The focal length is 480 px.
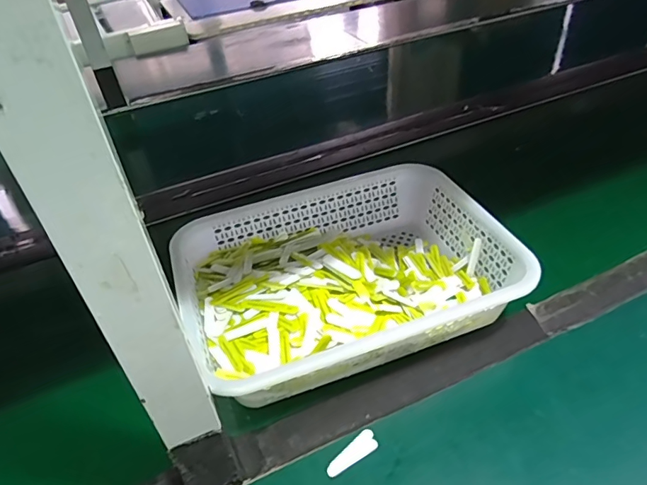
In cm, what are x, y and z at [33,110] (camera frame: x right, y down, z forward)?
(-11.7, -5.3, 19.3)

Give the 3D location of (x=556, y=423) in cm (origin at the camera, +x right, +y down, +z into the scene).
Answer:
(21.2, 16.5, 43.2)

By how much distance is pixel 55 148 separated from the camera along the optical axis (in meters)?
0.205

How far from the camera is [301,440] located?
44.3 centimetres

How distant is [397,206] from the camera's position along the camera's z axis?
2.187ft

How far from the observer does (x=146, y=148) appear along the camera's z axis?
119.4 centimetres

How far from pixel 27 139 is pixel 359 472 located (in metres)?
0.359

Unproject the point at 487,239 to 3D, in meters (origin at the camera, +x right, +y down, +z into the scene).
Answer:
(0.188, -0.004, 0.548)

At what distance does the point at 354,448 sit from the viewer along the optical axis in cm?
43.0

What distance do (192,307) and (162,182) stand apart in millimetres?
865

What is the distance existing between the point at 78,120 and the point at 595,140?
198.4cm

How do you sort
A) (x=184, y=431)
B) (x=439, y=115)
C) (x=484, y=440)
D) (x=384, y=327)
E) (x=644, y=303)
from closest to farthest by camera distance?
(x=184, y=431)
(x=484, y=440)
(x=384, y=327)
(x=644, y=303)
(x=439, y=115)

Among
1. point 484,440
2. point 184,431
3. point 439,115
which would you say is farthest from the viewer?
point 439,115

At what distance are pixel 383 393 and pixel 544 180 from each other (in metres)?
1.890

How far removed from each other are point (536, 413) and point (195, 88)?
102.2 cm

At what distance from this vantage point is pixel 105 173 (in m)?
0.219

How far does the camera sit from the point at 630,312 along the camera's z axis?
1.702 ft

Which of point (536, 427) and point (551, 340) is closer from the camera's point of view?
point (536, 427)

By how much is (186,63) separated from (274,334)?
4.369 ft

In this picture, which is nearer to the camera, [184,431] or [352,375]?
[184,431]

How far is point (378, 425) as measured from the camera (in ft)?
1.464

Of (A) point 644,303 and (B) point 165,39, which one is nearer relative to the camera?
(A) point 644,303

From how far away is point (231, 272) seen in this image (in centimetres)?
55.7
